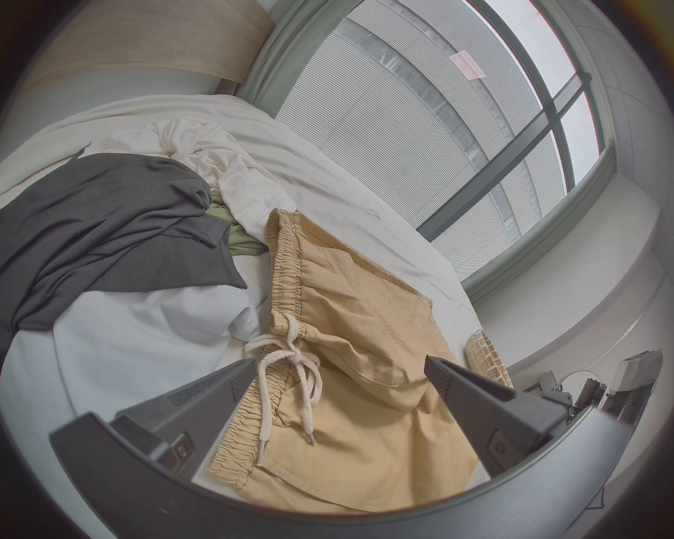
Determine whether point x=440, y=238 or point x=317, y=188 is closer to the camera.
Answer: point x=317, y=188
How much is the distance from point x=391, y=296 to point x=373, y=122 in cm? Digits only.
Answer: 106.9
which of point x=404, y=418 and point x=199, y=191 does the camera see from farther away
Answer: point x=404, y=418
